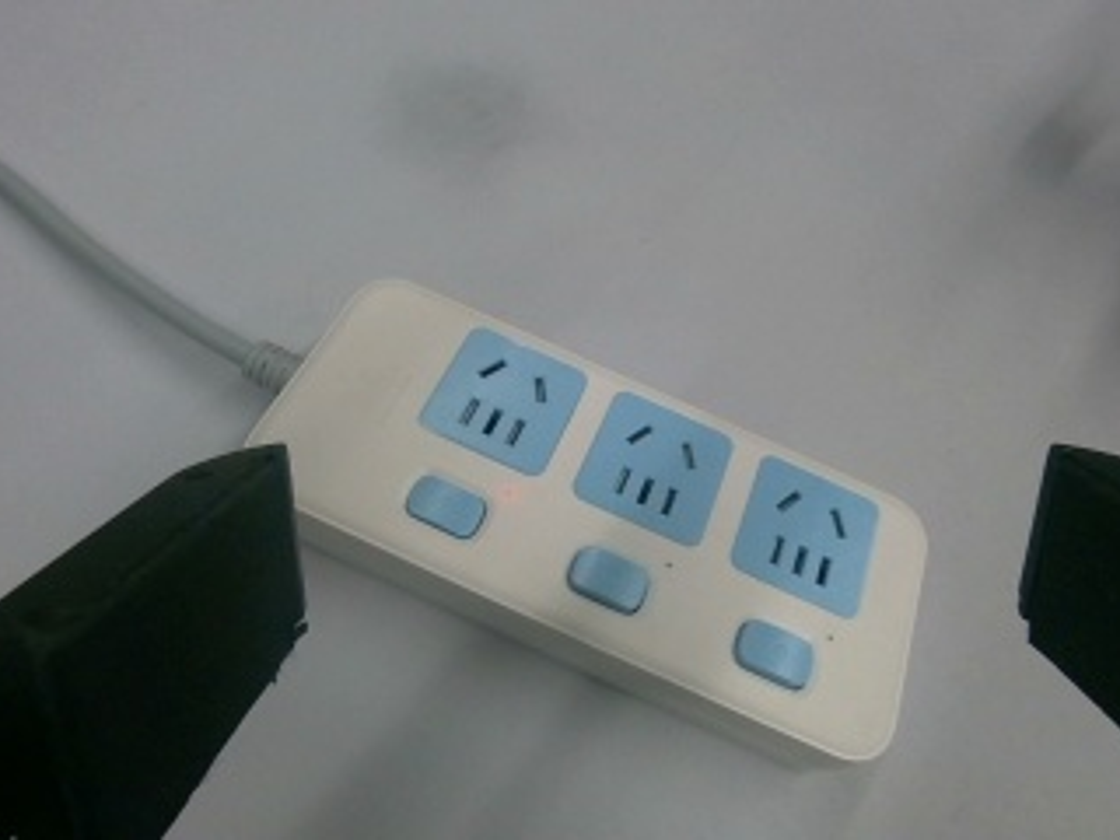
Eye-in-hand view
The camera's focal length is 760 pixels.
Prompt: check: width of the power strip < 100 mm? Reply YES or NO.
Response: YES

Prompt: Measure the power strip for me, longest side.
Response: Roughly 163 mm

